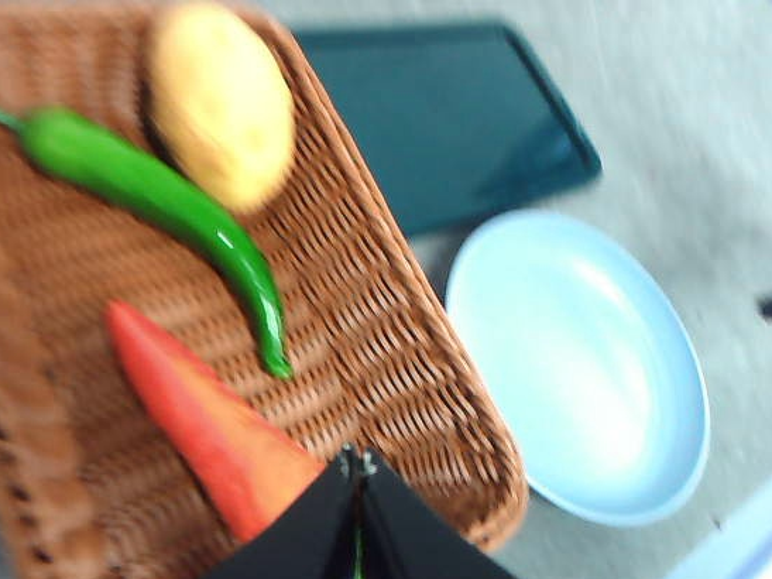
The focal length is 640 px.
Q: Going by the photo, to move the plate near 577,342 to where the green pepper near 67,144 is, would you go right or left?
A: left
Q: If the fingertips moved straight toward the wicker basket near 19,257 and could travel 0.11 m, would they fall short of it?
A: yes
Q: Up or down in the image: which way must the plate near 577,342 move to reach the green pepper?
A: up
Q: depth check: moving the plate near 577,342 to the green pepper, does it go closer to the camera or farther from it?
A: closer
